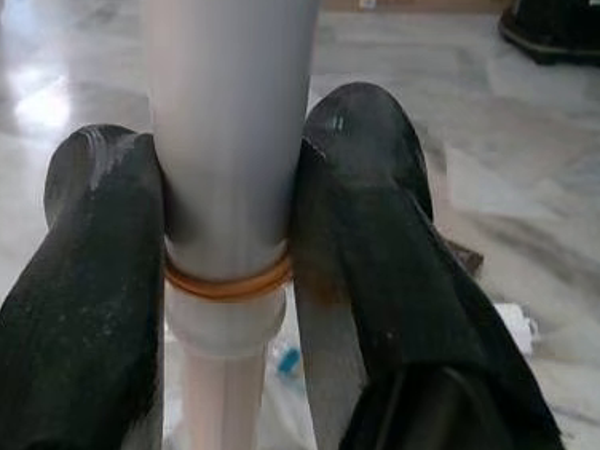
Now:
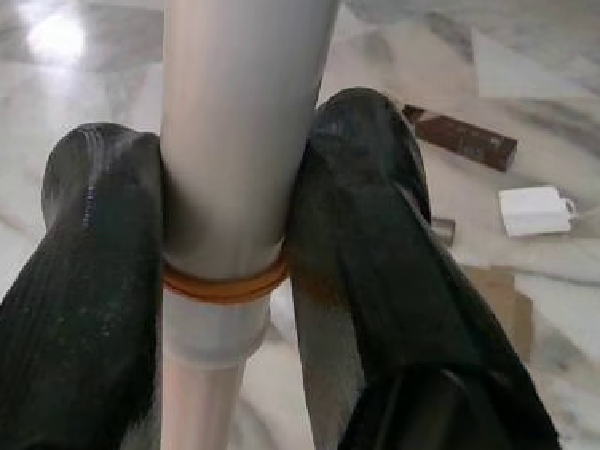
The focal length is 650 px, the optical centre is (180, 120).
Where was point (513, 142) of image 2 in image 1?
[479, 257]
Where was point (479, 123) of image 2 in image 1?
[448, 235]
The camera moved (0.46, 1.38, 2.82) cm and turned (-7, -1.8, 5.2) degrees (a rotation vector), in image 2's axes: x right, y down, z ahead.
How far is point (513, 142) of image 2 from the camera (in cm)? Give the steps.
Same point in image 1: (479, 257)
Lens distortion: small
With the camera's turn undone = (479, 257) rotated by (7, 1.8, -5.2) degrees = (507, 149)
Parallax in y = 149 - 142 = 7 px, too small to triangulate
Depth by eye ~ 109.6 cm
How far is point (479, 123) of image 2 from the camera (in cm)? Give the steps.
Same point in image 1: (448, 235)
Lens distortion: small
With the camera's turn undone = (448, 235) rotated by (7, 1.8, -5.2) degrees = (475, 130)
Parallax in y = 130 - 123 = 7 px, too small to triangulate
Depth by eye ~ 121.2 cm
